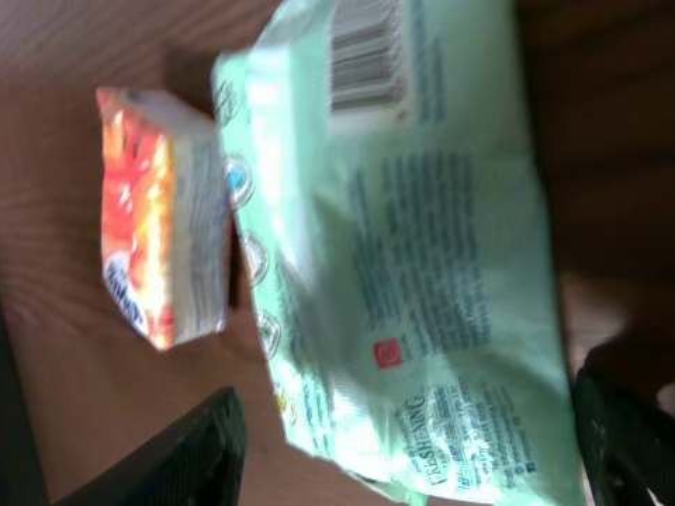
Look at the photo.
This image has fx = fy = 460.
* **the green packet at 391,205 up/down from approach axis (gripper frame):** 43 millimeters up
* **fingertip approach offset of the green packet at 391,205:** 10 millimeters
